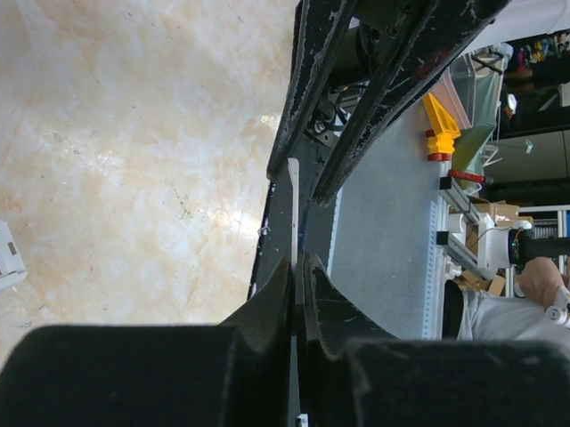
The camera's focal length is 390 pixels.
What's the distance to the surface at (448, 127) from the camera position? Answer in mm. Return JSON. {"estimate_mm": 776}
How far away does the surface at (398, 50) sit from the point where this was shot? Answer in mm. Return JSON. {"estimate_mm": 110}
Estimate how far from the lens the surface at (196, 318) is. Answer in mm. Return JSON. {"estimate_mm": 321}
